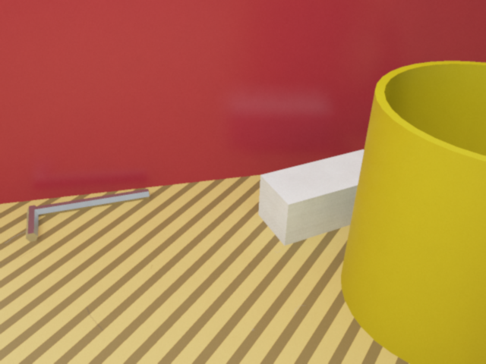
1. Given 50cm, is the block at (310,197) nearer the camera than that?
yes
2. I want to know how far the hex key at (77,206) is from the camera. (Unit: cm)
24.1cm
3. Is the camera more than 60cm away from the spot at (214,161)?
no
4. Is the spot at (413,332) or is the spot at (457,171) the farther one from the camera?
the spot at (413,332)
